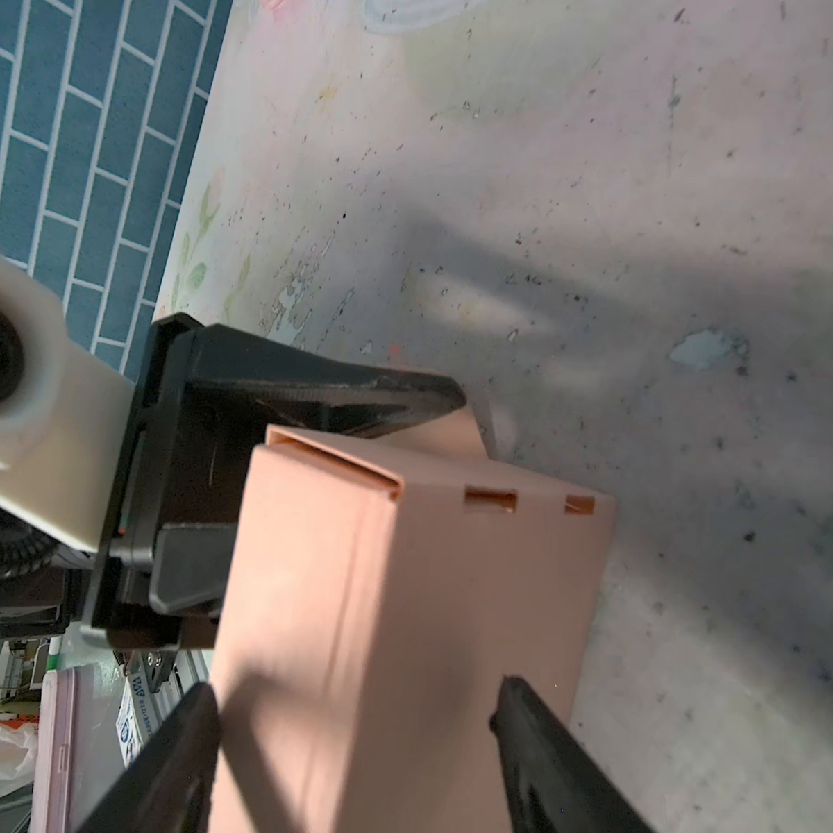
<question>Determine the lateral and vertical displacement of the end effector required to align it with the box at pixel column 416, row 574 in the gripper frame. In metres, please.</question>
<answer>right 0.013 m, up 0.028 m</answer>
